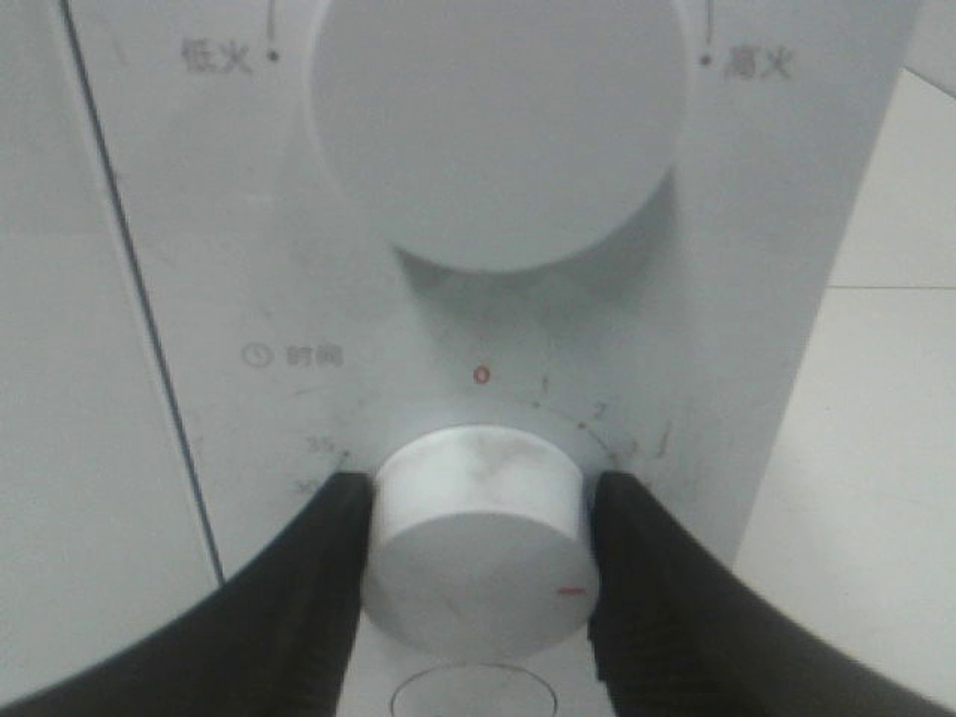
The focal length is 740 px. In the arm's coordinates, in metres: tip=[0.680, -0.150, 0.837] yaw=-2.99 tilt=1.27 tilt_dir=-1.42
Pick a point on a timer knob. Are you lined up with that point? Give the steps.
Timer knob: at (478, 574)
Where the gripper would land if lowered vertically: (479, 525)
Error right in the image ≈ -0.001 m
Error up in the image ≈ -0.011 m
Image right, in the arm's axes = (cos(yaw), sin(yaw)) = (cos(-2.99), sin(-2.99)) = (-0.989, -0.151)
Image up, in the arm's axes = (-sin(yaw), cos(yaw)) = (0.151, -0.989)
Move = error right * image right + error up * image up = -0.001 * (-0.989, -0.151) + (-0.011) * (0.151, -0.989) = (-0.001, 0.011) m
Target = tip + move = (0.680, -0.150) + (-0.001, 0.011) = (0.679, -0.139) m
Distance to move = sqrt((-0.001)^2 + 0.011^2) = 0.011 m
Lined up (within 0.02 m)? 0.011 < 0.02, so yes
